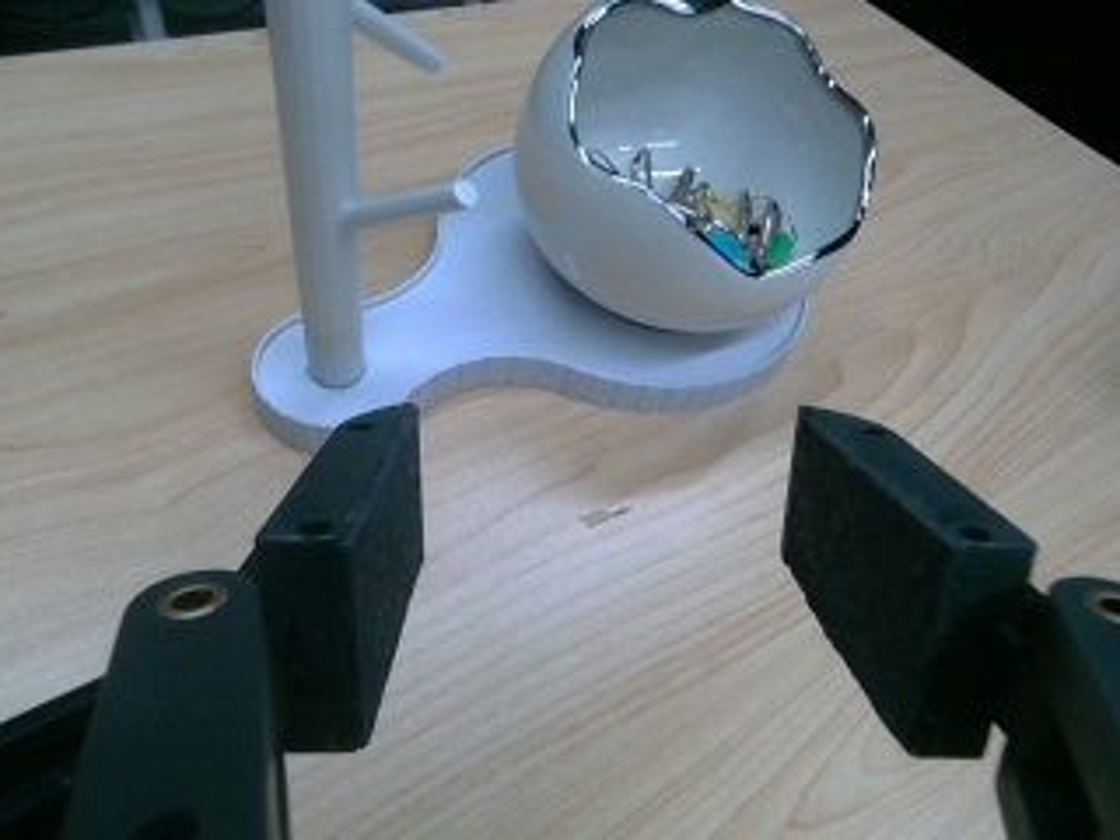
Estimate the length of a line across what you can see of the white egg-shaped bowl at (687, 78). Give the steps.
Physical span ≈ 13.6 cm
Edge pixels: (516, 166), (873, 166)
Span in pixels = 873 - 516 = 357 px
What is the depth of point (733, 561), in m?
0.266
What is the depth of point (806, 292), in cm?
27.7
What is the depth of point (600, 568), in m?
0.255
